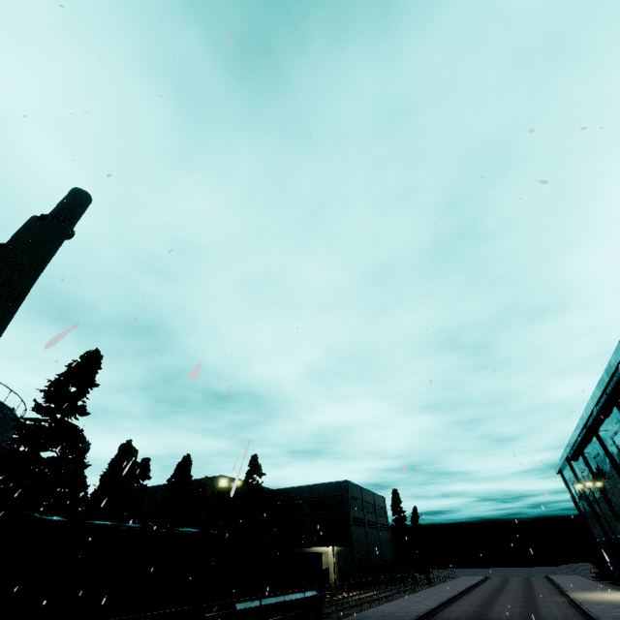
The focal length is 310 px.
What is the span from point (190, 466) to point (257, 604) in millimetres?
27820

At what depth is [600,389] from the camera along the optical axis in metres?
29.1

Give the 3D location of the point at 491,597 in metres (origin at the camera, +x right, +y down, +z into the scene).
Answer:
(21.26, 33.62, 36.28)

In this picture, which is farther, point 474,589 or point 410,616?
point 474,589

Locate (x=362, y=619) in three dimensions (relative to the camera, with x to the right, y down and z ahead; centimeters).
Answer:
(400, 2345, 2348)

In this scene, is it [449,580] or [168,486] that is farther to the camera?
[449,580]

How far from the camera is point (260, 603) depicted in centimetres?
1783

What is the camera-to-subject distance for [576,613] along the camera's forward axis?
80.8 ft

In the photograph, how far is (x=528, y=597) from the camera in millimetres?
35188

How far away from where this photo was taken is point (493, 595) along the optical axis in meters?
38.0

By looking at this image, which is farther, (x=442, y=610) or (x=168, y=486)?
(x=168, y=486)

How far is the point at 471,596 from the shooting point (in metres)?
37.8

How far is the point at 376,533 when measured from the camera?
6331 centimetres

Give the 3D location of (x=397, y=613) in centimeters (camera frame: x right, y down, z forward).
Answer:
(721, 2497, 2548)

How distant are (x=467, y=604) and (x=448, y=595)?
23.4 ft

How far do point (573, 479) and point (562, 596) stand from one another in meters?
22.6

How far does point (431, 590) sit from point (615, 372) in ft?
127

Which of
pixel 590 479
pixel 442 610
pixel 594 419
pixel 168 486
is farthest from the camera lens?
pixel 590 479

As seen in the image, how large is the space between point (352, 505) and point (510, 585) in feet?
87.2

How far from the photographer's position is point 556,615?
951 inches

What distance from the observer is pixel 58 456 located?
20.2m

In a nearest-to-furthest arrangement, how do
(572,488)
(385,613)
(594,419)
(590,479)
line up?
(385,613) → (594,419) → (590,479) → (572,488)

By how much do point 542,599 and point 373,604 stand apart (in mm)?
18618
